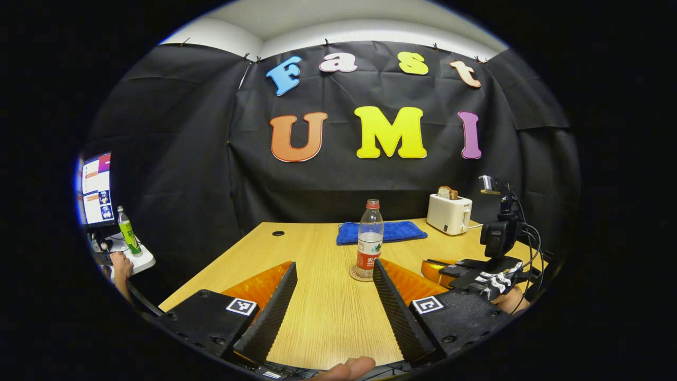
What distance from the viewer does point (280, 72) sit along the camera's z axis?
721 mm

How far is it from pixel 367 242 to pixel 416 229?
0.342 m

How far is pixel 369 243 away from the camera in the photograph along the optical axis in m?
0.354

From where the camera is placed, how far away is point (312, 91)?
0.721 m

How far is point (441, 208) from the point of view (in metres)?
0.602

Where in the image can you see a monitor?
[97,189]

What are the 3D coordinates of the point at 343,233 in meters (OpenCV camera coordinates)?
(0.021, 0.163, 0.610)

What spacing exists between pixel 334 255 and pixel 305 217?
353mm

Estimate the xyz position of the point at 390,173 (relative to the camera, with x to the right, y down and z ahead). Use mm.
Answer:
(239, -111, 741)

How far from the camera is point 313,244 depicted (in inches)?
22.10

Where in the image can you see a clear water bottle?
(369, 240)

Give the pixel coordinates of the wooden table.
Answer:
[323,317]

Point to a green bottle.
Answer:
(128, 232)

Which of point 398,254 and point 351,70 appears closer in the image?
point 398,254

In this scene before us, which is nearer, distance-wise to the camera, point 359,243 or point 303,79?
point 359,243

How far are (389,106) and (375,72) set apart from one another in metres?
0.262

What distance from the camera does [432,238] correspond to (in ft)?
1.771

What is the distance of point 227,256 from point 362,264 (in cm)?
39.9

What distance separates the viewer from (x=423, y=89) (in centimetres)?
65.3

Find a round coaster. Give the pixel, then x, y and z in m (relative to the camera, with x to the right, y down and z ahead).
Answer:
(362, 275), at (0.059, 0.222, 0.365)

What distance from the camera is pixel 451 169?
0.702 meters

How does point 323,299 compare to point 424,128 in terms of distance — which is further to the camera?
point 424,128
